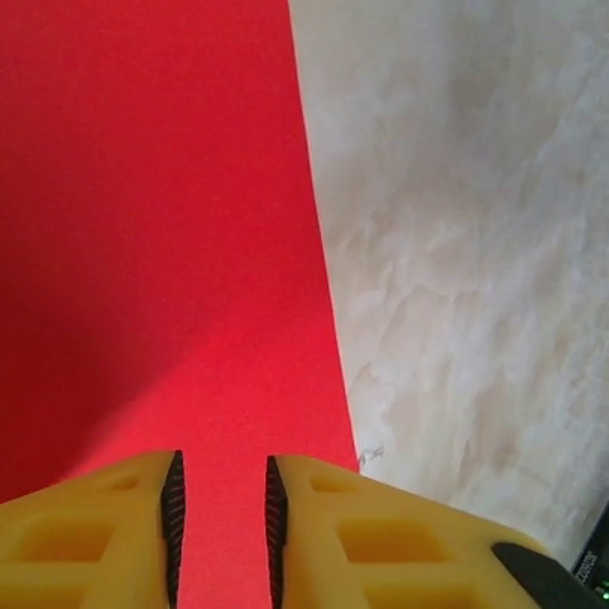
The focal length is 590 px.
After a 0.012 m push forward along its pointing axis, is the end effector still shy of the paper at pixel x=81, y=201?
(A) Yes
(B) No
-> A
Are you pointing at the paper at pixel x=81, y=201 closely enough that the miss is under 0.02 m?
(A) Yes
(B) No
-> B
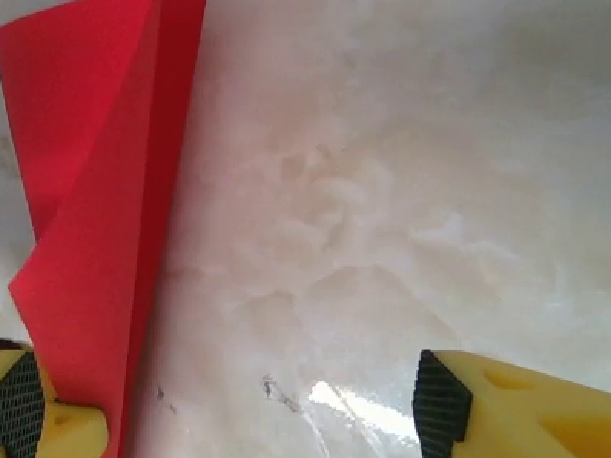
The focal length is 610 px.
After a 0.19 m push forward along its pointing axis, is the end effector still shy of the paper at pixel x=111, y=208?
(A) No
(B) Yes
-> A
